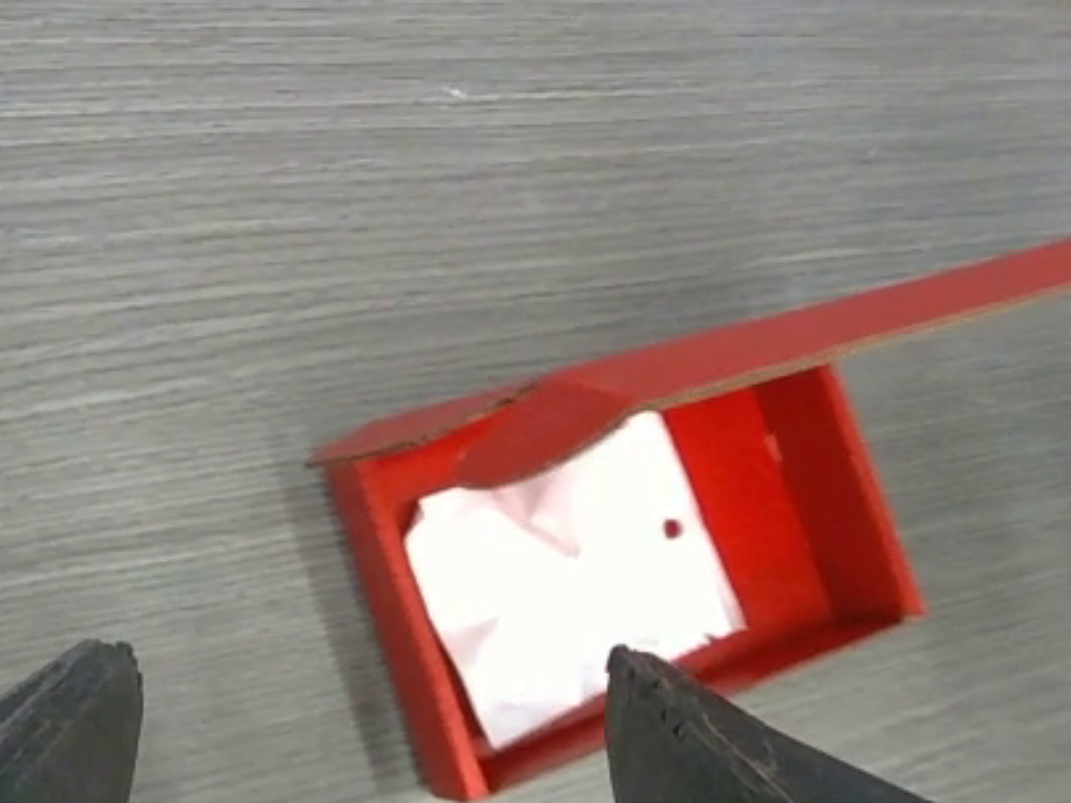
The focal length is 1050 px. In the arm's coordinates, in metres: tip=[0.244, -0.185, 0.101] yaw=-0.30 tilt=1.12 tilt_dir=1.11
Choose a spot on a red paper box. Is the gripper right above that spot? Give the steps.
Red paper box: at (820, 531)
Going straight down, the gripper lands at: (256, 714)
Error right in the image ≈ 0.146 m
Error up in the image ≈ 0.049 m
Image right, in the arm's axes = (cos(yaw), sin(yaw)) = (cos(-0.30), sin(-0.30)) = (0.955, -0.296)
Image up, in the arm's axes = (-sin(yaw), cos(yaw)) = (0.296, 0.955)
Move = error right · image right + error up · image up = 0.146 · (0.955, -0.296) + 0.049 · (0.296, 0.955) = (0.154, 0.004) m
Goal = tip + move = (0.244, -0.185) + (0.154, 0.004) = (0.398, -0.181) m
Distance to move = √(0.154² + 0.004²) = 0.154 m
Lined up (within 0.02 m)? 0.154 ≥ 0.02, so no
